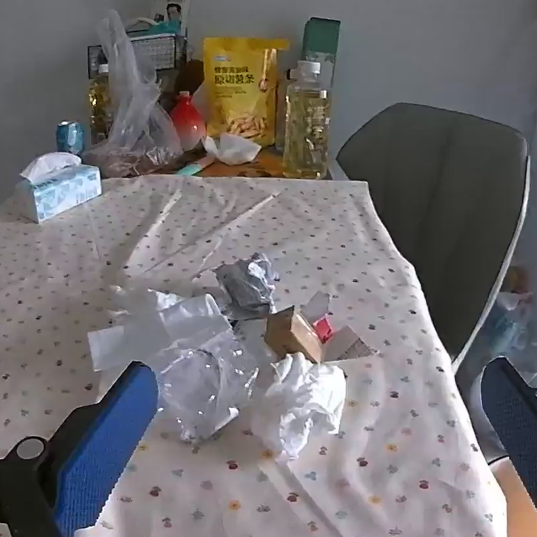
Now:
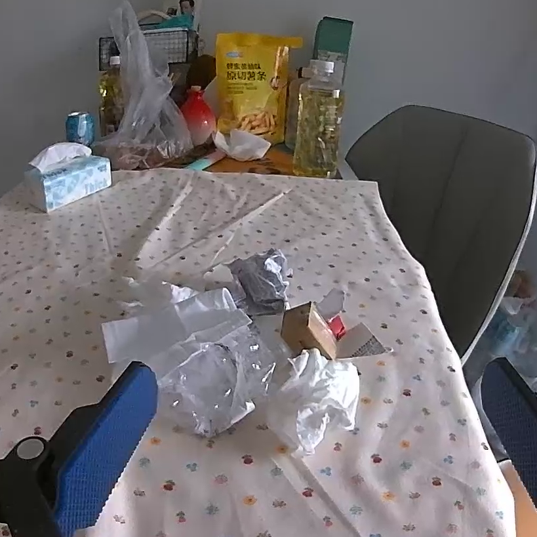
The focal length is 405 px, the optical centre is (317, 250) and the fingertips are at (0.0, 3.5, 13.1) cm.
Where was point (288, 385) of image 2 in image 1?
[271, 390]
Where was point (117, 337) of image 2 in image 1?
[103, 346]
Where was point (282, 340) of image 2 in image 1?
[267, 345]
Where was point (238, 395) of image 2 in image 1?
[222, 400]
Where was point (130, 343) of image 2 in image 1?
[115, 351]
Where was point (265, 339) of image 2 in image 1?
[249, 345]
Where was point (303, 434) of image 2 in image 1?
[286, 439]
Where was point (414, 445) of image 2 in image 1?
[400, 448]
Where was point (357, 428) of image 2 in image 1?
[343, 432]
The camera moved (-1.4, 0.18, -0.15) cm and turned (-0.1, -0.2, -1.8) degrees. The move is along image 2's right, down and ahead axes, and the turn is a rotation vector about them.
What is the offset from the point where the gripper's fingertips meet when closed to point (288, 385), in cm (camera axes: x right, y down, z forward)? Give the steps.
Same point in image 1: (271, 390)
Lens distortion: too large to triangulate
Depth ≈ 27.2 cm
Right of the camera ≈ -2.0 cm
Down from the camera ≈ 9.5 cm
From the fingertips = (right, down, depth) − fingertips = (-2.0, 9.5, 27.2) − (0.0, 3.5, 13.1) = (-2.0, 6.0, 14.1) cm
Between the fingers? no
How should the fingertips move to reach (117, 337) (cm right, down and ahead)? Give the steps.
Same point in image 1: (103, 346)
Lens distortion: too large to triangulate
Depth ≈ 27.0 cm
Right of the camera ≈ -14.9 cm
Down from the camera ≈ 6.5 cm
From the fingertips = (right, down, depth) − fingertips = (-14.9, 6.5, 27.0) − (0.0, 3.5, 13.1) = (-14.9, 3.0, 13.9) cm
Between the fingers? no
